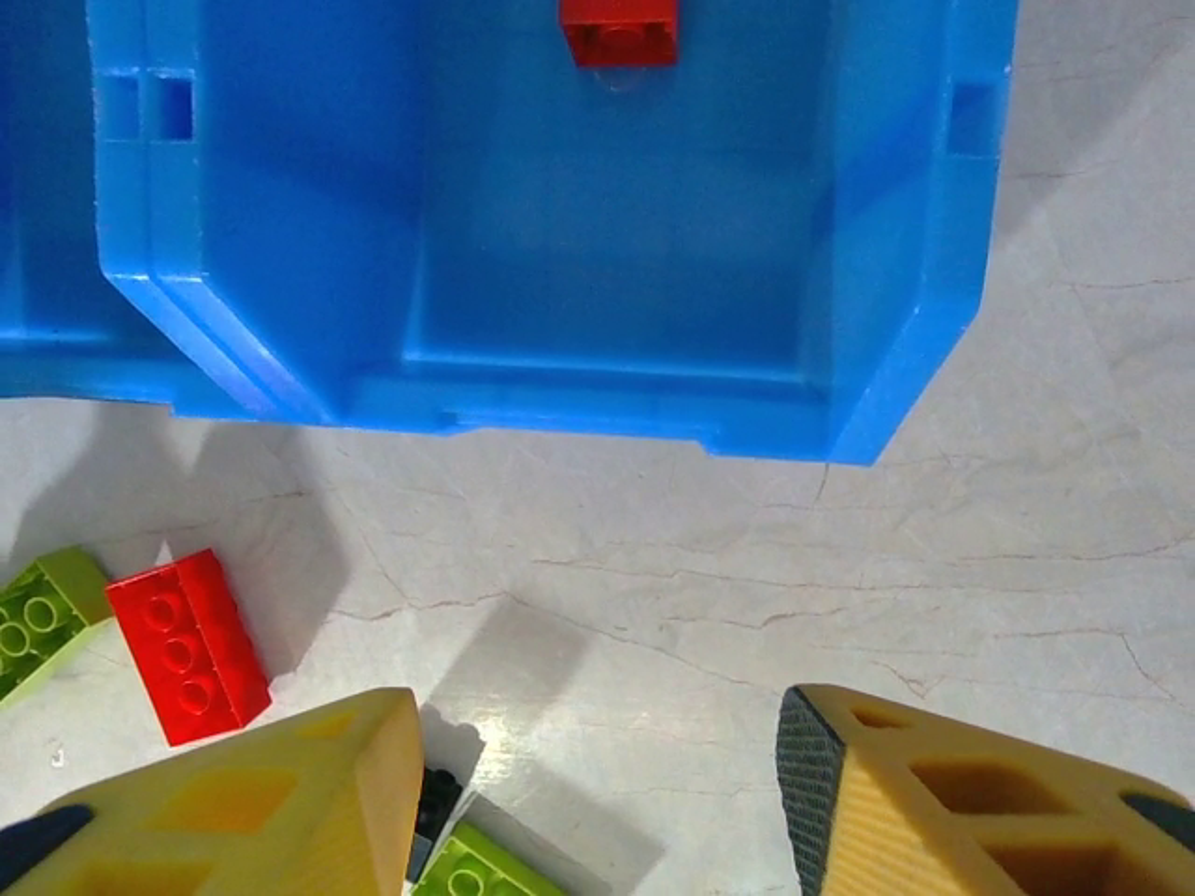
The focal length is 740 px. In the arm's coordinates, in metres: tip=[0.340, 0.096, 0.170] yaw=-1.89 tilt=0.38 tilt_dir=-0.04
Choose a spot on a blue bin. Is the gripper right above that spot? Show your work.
Blue bin: pixel (897, 224)
Going straight down, the gripper lands at: (648, 508)
Error right in the picture ≈ 0.052 m
Error up in the picture ≈ 0.072 m
Picture right, in the arm's axes = (cos(yaw), sin(yaw)) = (cos(-1.89), sin(-1.89)) = (-0.314, -0.949)
Picture up, in the arm's axes = (-sin(yaw), cos(yaw)) = (0.949, -0.314)
Move = error right × picture right + error up × picture up = 0.052 × (-0.314, -0.949) + 0.072 × (0.949, -0.314) = (0.052, -0.072) m
New position = tip + move = (0.340, 0.096) + (0.052, -0.072) = (0.392, 0.024) m
Length of the move = √(0.052² + (-0.072)²) = 0.089 m
Lined up (within 0.02 m)? 0.089 ≥ 0.02, so no
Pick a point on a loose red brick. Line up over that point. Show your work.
Loose red brick: pixel (187, 644)
Going straight down, the gripper lands at: (648, 508)
Error right in the picture ≈ -0.162 m
Error up in the picture ≈ -0.047 m
Picture right, in the arm's axes = (cos(yaw), sin(yaw)) = (cos(-1.89), sin(-1.89)) = (-0.314, -0.949)
Picture up, in the arm's axes = (-sin(yaw), cos(yaw)) = (0.949, -0.314)
Move = error right × picture right + error up × picture up = -0.162 × (-0.314, -0.949) + (-0.047) × (0.949, -0.314) = (0.006, 0.168) m
New position = tip + move = (0.340, 0.096) + (0.006, 0.168) = (0.346, 0.264) m
Length of the move = √(0.006² + 0.168²) = 0.168 m
Lined up before moving (within 0.02 m)? 0.168 ≥ 0.02, so no
